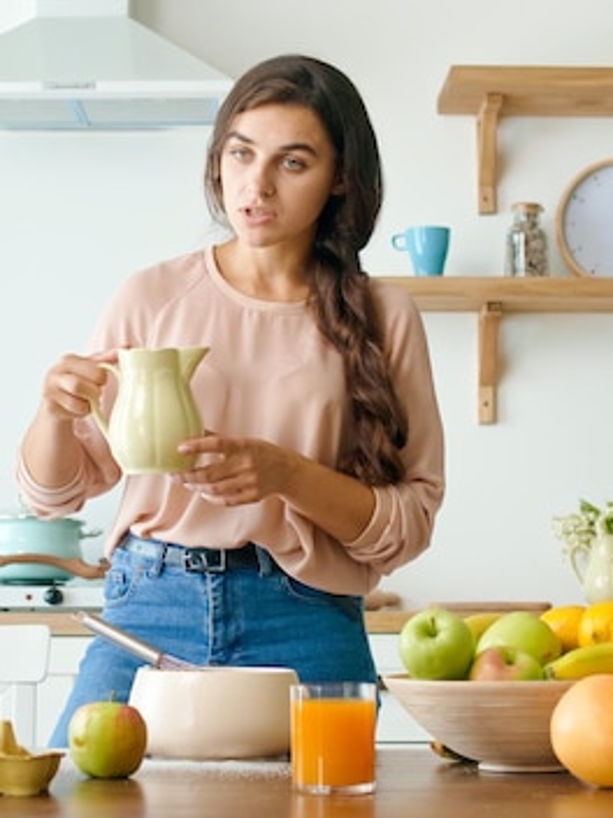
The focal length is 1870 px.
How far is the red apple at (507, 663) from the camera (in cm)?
152.2
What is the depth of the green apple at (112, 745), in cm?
145.0
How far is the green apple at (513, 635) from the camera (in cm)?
155.6
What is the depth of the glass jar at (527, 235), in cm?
380.9
